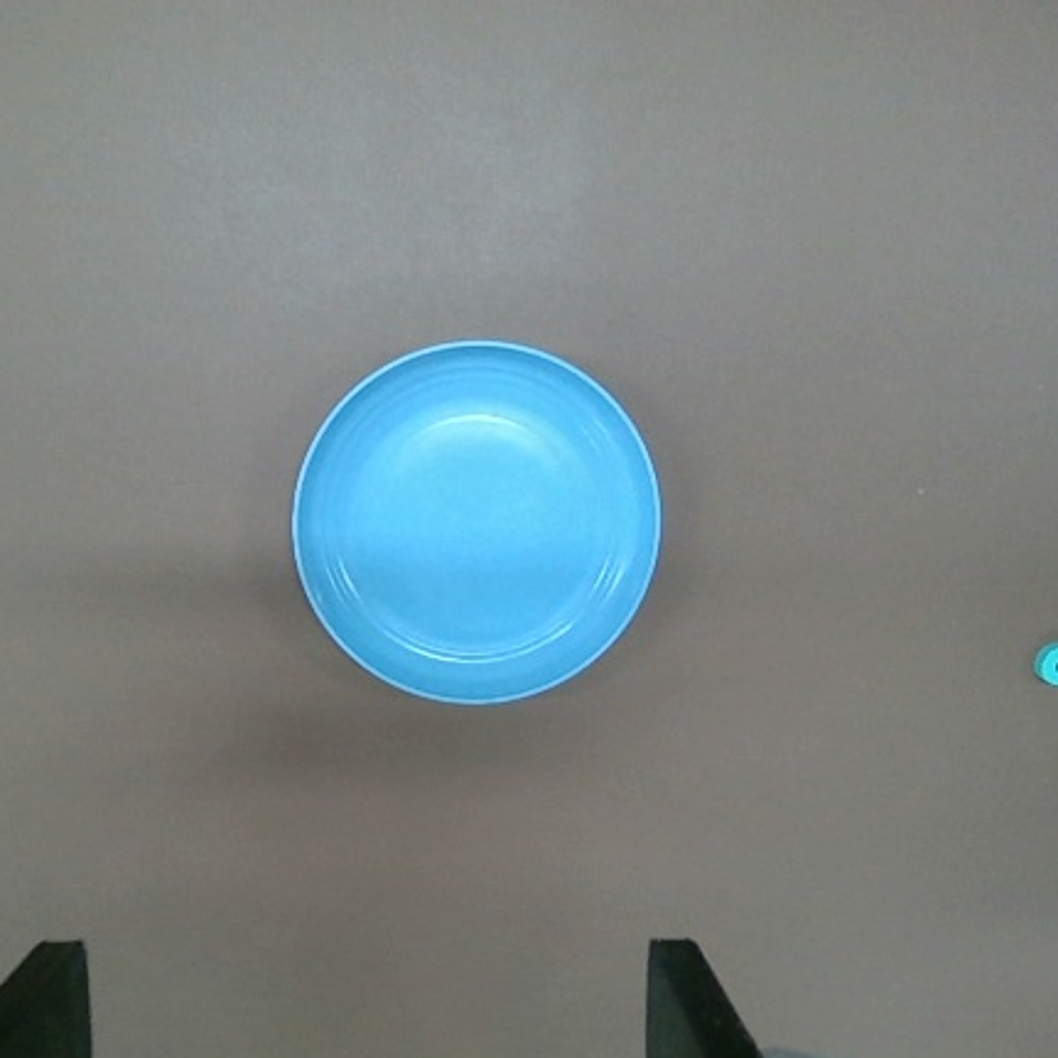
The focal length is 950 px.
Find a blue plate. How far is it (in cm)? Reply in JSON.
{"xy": [479, 504], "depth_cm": 52.6}
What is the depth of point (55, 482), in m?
0.522
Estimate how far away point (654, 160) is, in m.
0.491
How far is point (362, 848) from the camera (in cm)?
58.3
